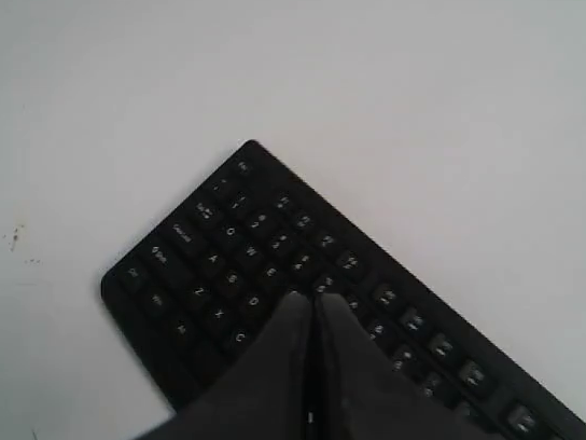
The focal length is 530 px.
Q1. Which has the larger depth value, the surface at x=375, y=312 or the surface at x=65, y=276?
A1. surface at x=65, y=276

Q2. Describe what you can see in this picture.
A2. A black keyboard lies at an angle on a plain pale surface, with a dark, blurry gripper shape reaching in from the bottom edge.

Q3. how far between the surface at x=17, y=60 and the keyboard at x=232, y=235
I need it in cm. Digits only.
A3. 26.3

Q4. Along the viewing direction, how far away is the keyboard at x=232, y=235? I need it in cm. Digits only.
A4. 32.4

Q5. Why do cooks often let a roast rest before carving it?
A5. Resting helps the meat hold on to its juices when it is cut.

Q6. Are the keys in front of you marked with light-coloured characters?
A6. Yes, they are.

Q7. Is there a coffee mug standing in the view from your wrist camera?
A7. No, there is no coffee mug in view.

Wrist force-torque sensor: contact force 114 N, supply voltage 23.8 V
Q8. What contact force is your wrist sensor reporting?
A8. The contact force is 114 N.

